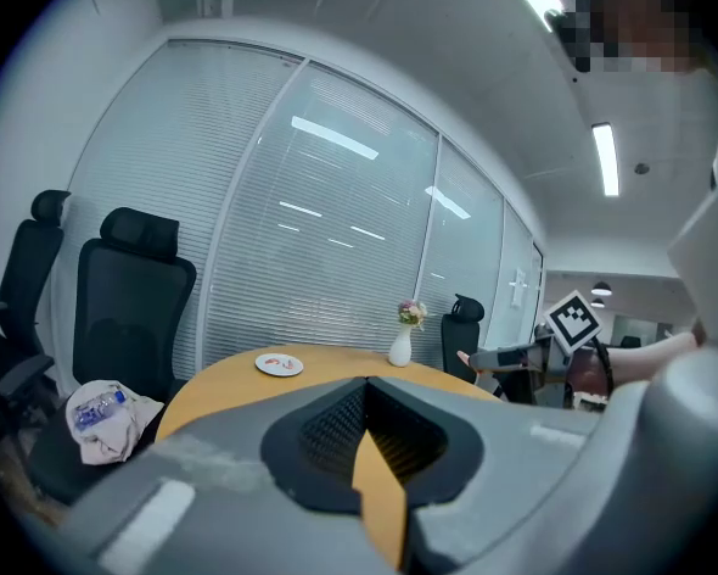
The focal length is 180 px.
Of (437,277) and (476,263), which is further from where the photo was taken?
(476,263)

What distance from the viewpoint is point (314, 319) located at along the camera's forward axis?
0.87 meters

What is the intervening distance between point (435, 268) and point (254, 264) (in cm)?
103.5

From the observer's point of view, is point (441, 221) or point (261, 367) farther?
point (441, 221)

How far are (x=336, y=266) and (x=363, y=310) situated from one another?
273 millimetres

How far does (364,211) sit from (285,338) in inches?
29.61

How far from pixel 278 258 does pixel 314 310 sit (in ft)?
0.96

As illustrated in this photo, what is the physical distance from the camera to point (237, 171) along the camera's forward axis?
0.63 m

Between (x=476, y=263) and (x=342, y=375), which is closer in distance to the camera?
(x=342, y=375)

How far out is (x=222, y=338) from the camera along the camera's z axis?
0.70 m

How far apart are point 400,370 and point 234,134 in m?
1.32

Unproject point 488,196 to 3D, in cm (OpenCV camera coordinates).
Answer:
(122.0, -84.6, 140.3)

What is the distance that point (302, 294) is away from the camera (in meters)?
0.84

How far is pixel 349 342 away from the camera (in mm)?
951

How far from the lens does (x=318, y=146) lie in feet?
2.58

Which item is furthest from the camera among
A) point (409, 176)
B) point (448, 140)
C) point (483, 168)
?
point (483, 168)

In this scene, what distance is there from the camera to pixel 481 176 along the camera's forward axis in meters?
1.35

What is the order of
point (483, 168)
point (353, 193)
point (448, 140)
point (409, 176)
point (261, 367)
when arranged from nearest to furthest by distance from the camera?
point (261, 367)
point (353, 193)
point (409, 176)
point (448, 140)
point (483, 168)

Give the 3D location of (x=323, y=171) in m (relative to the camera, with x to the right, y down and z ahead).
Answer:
(-0.180, -0.583, 0.814)

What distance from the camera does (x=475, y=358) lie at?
0.25 m

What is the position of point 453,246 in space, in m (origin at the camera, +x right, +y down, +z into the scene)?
(0.674, -0.289, 1.207)

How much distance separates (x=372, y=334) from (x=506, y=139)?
2.88 m

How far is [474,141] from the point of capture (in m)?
1.31
